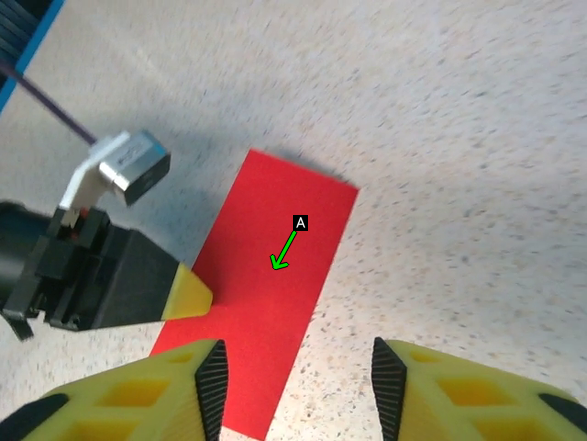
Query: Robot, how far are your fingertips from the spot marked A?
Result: 7.2 inches
